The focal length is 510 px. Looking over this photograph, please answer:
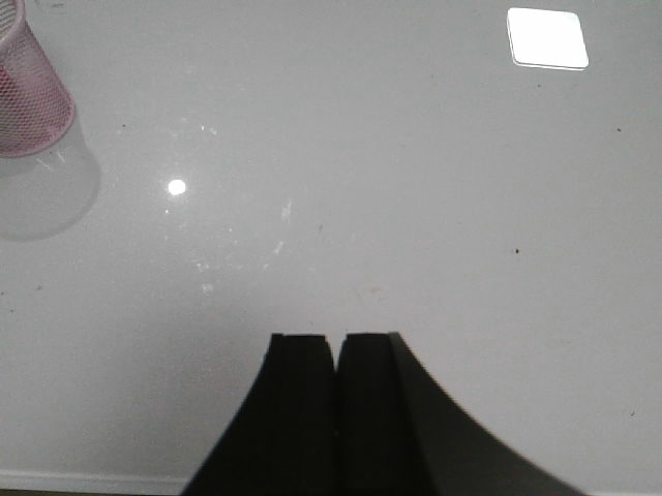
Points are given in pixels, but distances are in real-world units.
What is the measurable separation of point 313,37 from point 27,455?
1.289 feet

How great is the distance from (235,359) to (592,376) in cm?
24.2

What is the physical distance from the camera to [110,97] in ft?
1.40

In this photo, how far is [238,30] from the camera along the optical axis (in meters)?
0.47

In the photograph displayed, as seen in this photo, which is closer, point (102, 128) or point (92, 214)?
point (92, 214)

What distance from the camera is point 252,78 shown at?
447mm

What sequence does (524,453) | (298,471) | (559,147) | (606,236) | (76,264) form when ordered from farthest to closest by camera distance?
(559,147), (606,236), (76,264), (524,453), (298,471)

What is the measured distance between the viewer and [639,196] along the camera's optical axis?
1.365 feet

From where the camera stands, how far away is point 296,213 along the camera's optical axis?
0.39 meters

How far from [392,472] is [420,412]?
1.1cm

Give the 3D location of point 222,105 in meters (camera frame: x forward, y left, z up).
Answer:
(0.431, 0.088, 0.110)

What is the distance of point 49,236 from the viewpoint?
0.37 m

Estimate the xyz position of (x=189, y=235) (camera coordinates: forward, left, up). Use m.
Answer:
(0.377, 0.102, 0.001)

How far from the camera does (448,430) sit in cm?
8.0

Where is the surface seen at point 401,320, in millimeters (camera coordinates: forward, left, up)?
(358, -52, -60)

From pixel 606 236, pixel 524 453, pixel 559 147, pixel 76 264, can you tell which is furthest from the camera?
pixel 559 147

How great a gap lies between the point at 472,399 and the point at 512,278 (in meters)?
0.10

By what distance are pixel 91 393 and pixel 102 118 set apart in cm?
21.9

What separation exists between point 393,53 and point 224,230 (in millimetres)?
232

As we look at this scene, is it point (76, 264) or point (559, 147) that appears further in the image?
point (559, 147)

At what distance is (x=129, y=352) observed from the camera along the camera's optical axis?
0.34 metres

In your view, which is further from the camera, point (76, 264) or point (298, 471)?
point (76, 264)

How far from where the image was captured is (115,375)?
33.1cm
